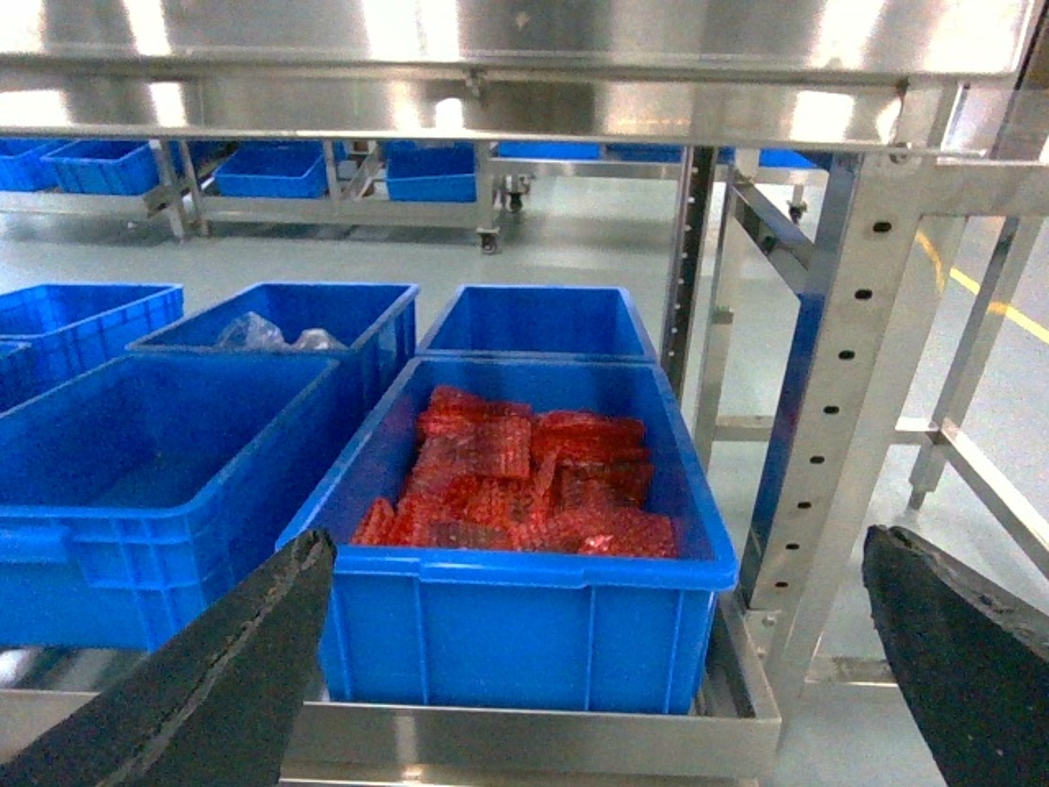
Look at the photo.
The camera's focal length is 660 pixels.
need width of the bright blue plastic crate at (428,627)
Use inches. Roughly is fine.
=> 14
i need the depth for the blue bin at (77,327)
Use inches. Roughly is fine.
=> 43
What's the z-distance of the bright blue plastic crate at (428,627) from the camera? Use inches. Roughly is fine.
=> 21
